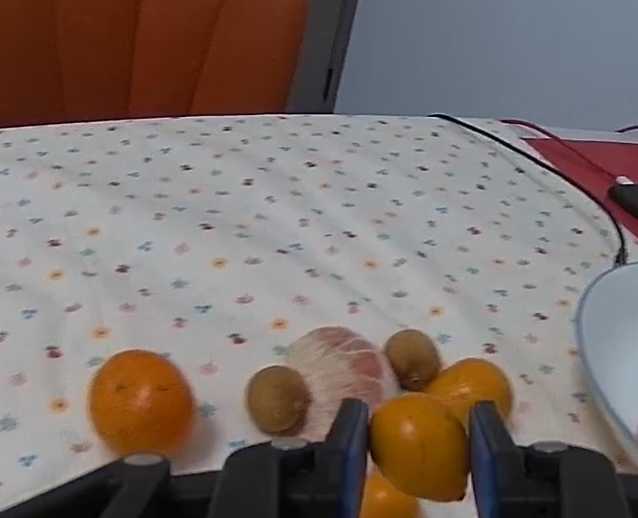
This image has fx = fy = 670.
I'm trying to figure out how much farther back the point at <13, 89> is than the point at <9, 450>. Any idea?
590 mm.
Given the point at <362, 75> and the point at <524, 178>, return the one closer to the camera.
The point at <524, 178>.
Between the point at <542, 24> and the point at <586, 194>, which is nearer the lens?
The point at <586, 194>.
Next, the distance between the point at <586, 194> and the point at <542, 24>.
837 mm.
